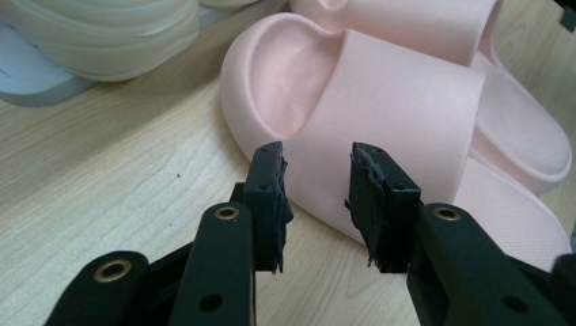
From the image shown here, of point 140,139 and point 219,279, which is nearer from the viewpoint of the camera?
point 219,279

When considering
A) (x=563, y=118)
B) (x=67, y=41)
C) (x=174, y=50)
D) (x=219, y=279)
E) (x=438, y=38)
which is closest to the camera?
(x=219, y=279)

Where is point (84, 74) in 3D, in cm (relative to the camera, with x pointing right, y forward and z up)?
(-10.5, 15.1, 4.6)

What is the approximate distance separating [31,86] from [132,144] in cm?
5.5

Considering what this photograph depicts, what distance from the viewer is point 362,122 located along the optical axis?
15.1 cm

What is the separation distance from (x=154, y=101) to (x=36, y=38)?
5.9cm

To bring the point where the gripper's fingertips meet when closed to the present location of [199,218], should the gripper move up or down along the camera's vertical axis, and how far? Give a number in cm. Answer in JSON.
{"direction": "down", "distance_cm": 2.3}

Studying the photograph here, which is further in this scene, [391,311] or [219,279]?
[391,311]

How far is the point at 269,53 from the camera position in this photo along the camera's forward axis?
0.18 m

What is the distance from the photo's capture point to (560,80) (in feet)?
1.05

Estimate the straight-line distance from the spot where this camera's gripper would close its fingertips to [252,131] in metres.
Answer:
0.06

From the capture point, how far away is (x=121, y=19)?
5.02 inches

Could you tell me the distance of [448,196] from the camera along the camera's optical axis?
0.466ft

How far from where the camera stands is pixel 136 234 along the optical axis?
0.485 ft

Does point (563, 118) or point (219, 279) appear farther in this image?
point (563, 118)

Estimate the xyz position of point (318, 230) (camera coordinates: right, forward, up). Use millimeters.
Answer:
(19, 176, -41)

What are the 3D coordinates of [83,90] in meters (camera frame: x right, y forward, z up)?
(-0.115, 0.166, 0.041)

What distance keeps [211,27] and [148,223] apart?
142mm

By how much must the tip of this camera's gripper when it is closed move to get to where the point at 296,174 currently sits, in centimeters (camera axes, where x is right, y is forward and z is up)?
(-0.5, 4.7, 0.0)

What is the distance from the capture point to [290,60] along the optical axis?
18.5 cm

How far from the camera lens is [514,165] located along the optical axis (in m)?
0.21

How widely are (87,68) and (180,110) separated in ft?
0.17

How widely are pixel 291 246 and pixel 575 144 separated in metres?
0.31

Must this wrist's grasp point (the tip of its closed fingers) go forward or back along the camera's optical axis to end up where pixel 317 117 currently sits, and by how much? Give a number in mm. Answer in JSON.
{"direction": "forward", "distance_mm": 40}

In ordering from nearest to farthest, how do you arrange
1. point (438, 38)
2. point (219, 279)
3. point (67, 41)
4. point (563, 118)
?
point (219, 279)
point (67, 41)
point (438, 38)
point (563, 118)

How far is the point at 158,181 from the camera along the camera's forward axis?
0.526ft
